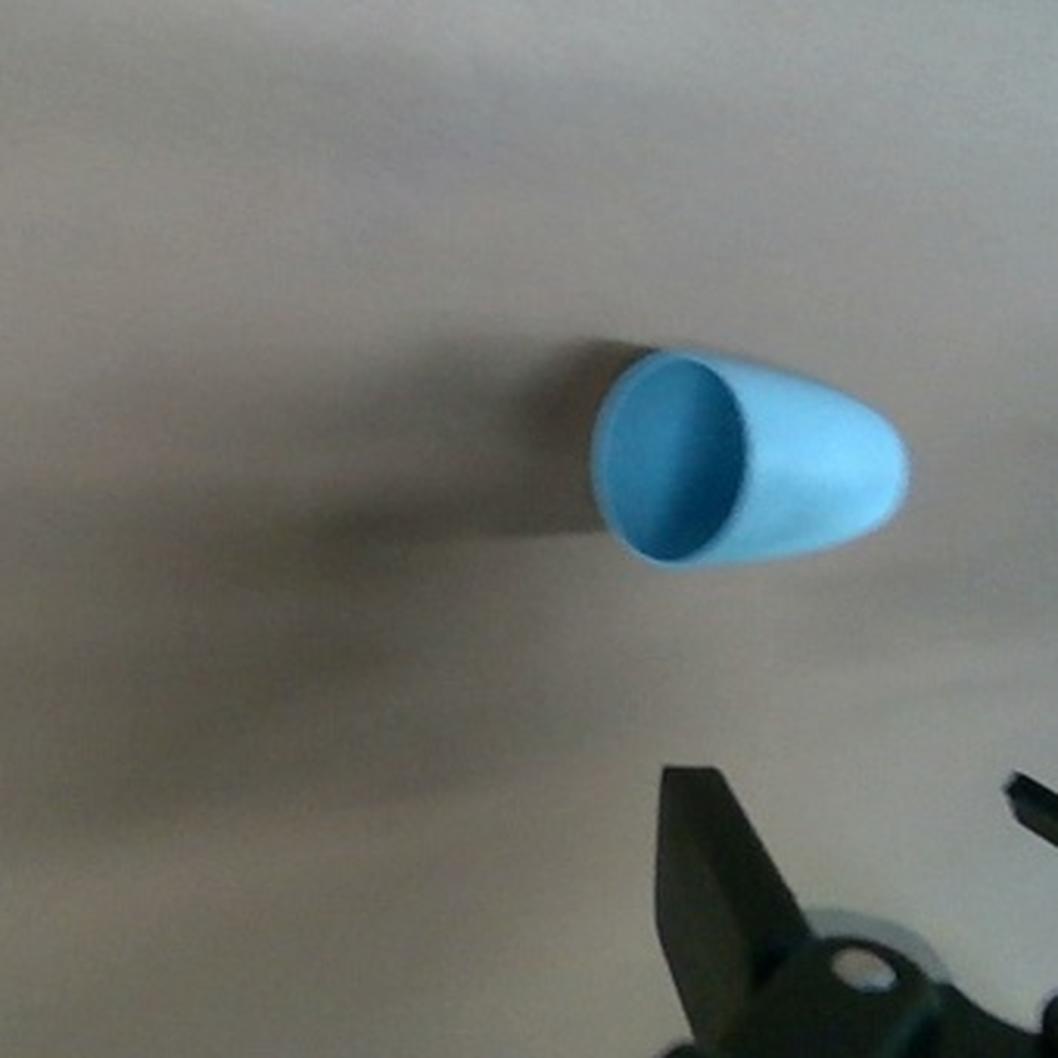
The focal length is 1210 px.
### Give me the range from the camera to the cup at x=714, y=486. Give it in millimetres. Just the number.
459

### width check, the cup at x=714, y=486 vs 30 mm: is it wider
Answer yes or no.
Yes.

